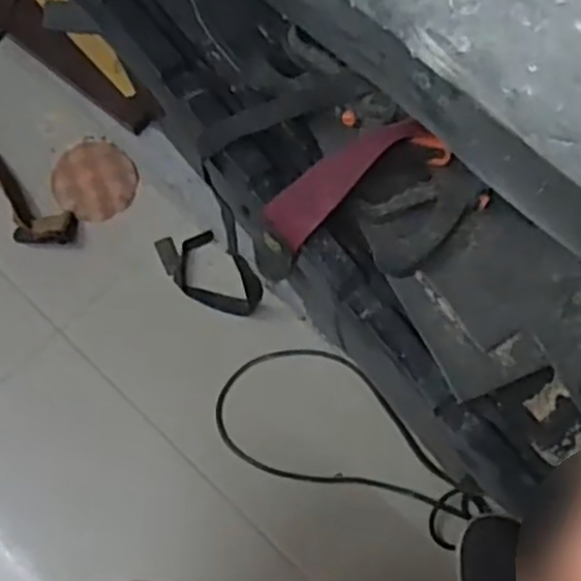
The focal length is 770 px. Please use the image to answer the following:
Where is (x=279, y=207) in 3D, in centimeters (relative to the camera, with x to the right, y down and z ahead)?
(-0.9, -7.3, 70.6)

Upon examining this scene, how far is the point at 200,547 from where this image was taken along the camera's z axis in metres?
1.039

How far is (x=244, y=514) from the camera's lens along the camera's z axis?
3.398ft

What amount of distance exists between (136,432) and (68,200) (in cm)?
36.7

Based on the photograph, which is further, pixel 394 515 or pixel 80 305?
pixel 80 305

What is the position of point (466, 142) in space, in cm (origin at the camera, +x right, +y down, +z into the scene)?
(8.9, -7.3, 39.1)

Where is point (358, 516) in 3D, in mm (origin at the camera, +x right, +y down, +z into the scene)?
(92, 306, 1007)

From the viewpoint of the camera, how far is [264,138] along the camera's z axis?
29.60 inches

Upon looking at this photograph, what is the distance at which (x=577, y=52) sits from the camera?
0.343m

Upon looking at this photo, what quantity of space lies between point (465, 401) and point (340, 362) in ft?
1.369

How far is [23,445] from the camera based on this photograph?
1.131 metres

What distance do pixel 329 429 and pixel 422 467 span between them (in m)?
0.138

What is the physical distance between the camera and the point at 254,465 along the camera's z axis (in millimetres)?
1050

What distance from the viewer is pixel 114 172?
118.4cm

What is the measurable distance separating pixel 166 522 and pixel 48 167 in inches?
21.97

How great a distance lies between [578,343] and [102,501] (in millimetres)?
740

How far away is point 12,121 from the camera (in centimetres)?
121.1

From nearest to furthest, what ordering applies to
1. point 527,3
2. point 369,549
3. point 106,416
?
point 527,3 < point 369,549 < point 106,416

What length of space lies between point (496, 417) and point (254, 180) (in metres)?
0.309

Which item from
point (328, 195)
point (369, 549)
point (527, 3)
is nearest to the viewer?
point (527, 3)

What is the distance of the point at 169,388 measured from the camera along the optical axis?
107.9 cm

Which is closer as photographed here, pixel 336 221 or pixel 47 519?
pixel 336 221

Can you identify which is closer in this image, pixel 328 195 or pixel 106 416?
pixel 328 195
